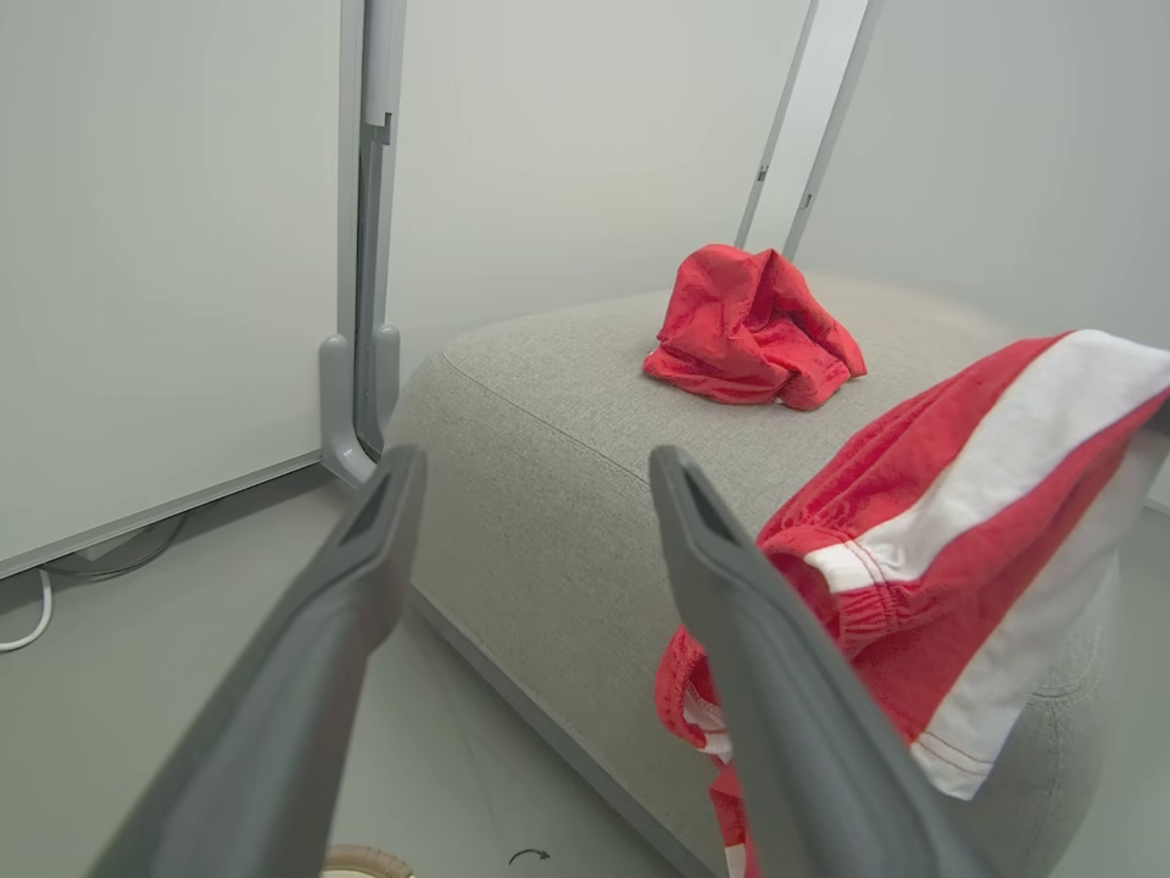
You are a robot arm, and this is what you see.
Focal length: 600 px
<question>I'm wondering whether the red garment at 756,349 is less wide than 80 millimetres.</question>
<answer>No.</answer>
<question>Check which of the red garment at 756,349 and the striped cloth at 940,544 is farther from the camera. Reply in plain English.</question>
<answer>Of the red garment at 756,349 and the striped cloth at 940,544, the camera is farther from the red garment.</answer>
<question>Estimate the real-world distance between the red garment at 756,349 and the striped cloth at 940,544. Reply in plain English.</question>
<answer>Measured in 3D, the distance from the red garment at 756,349 to the striped cloth at 940,544 is 26.3 centimetres.</answer>
